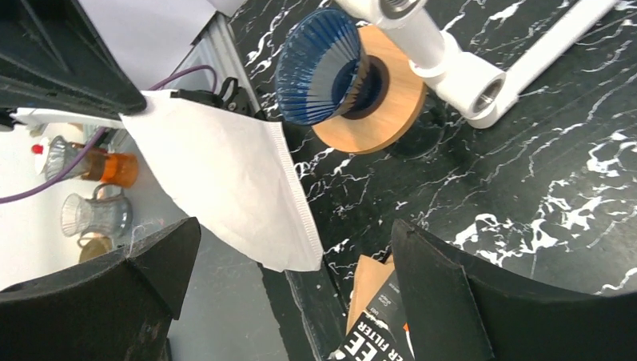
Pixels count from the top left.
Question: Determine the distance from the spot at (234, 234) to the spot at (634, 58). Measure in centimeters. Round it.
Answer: That's roughly 39 centimeters.

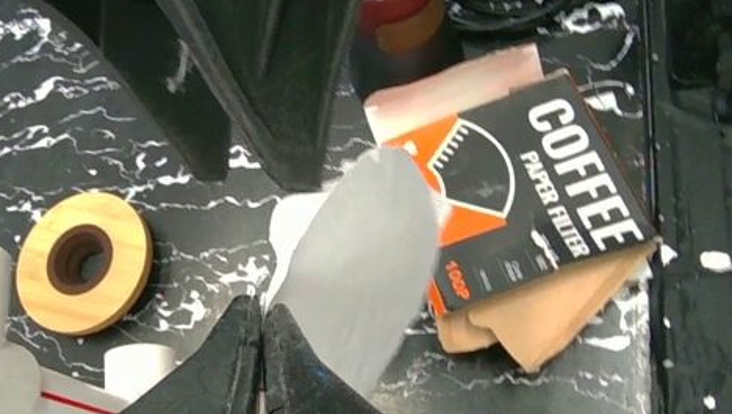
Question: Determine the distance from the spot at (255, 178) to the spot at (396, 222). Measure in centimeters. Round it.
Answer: That's roughly 40 centimeters.

